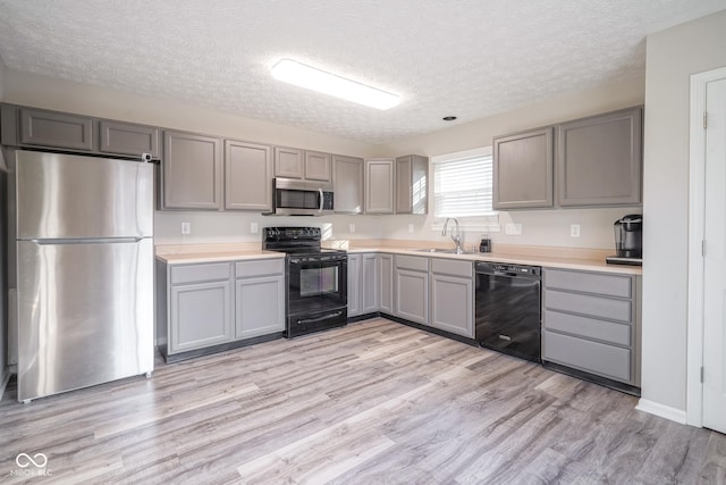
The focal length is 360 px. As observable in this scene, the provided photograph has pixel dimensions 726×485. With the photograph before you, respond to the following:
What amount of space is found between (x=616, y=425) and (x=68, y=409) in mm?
3544

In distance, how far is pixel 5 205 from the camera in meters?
2.76

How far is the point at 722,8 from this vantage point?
205 centimetres

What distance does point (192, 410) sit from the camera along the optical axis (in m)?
2.38

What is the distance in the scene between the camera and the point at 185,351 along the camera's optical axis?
323 cm

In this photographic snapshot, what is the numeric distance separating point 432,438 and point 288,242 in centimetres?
291

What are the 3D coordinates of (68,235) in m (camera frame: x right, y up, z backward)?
(-2.07, 0.05, -2.51)

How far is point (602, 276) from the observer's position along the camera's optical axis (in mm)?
2689

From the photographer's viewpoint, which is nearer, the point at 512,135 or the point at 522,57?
the point at 522,57

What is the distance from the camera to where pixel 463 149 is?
4.38 m

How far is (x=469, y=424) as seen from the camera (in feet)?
7.29

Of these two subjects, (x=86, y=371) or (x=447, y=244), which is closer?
(x=86, y=371)

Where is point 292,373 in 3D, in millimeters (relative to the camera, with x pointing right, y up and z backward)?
(-591, -1088, -2977)

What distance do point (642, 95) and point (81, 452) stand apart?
464 cm

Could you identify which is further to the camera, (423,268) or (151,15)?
(423,268)

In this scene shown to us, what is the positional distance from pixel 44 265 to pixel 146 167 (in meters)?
0.96

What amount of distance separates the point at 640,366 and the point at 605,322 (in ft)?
1.15

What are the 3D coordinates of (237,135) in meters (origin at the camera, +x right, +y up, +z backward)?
(-1.44, 1.22, -4.09)

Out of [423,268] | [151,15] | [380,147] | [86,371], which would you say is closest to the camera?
[151,15]

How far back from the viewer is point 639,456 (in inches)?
75.5

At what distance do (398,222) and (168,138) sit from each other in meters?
3.10

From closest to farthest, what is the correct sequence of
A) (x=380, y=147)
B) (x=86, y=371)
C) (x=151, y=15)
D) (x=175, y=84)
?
(x=151, y=15)
(x=86, y=371)
(x=175, y=84)
(x=380, y=147)

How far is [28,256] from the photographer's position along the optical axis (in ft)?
7.89
